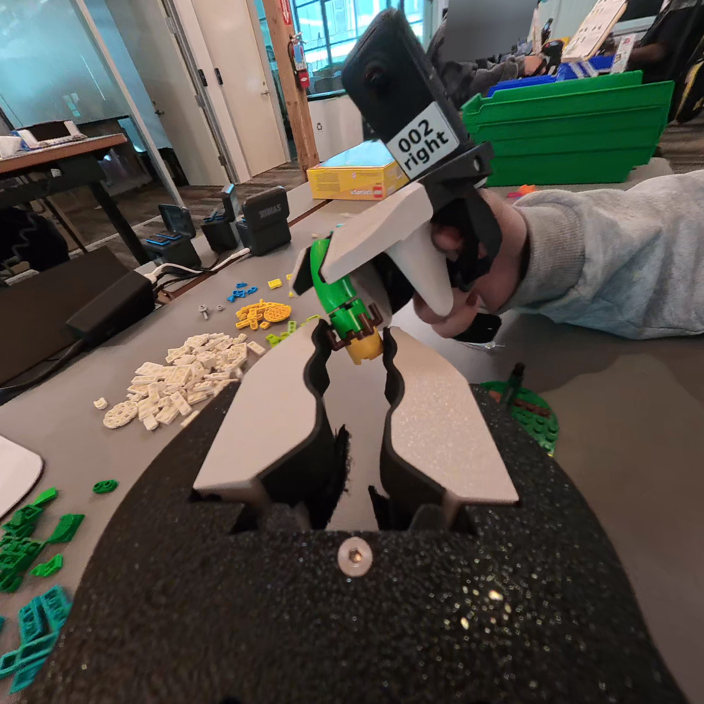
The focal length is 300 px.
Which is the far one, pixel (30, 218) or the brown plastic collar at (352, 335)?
Pixel (30, 218)
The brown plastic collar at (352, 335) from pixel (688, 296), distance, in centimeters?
26.9 centimeters
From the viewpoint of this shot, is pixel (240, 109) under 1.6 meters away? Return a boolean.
False
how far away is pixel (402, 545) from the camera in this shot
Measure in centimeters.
5.1 centimeters
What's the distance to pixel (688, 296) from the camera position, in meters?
0.218 meters
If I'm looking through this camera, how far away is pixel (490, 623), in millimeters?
43 millimeters
